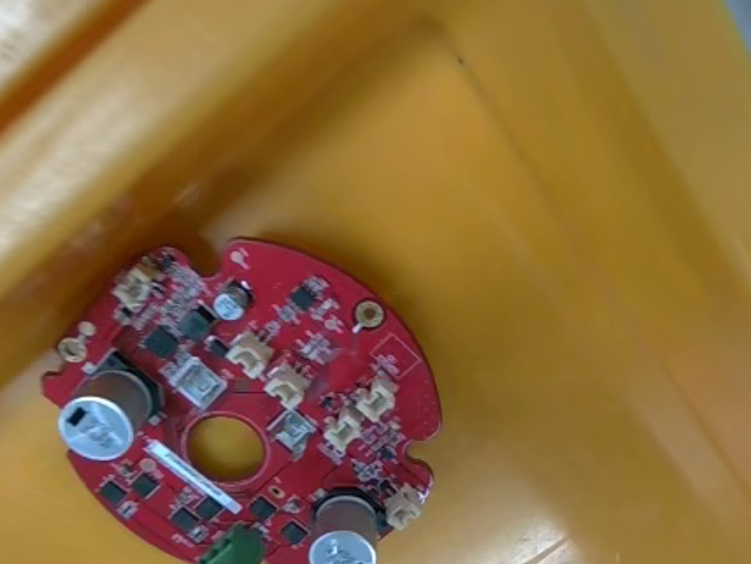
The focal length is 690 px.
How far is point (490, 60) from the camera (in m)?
0.153
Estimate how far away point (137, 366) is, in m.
0.159
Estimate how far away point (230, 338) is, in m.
0.155
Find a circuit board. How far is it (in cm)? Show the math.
Location: (325, 382)
Endpoints: (108, 287), (389, 531)
Apparent size = √((389 − 108)² + (531 − 287)²) = 372 px
Actual size ≈ 8.9 cm
Depth = focal length × actual size ÷ apparent size = 690 × 8.9 ÷ 372 = 16.5 cm
